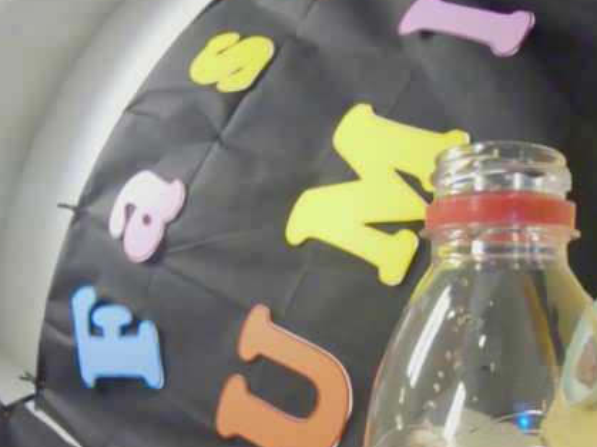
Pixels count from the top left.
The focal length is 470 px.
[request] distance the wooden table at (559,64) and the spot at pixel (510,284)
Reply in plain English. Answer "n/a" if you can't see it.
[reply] n/a
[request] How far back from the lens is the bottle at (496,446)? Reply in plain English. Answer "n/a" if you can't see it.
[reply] 6.8 centimeters from the camera.
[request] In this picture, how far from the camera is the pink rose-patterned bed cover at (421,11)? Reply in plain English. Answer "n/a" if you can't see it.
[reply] n/a
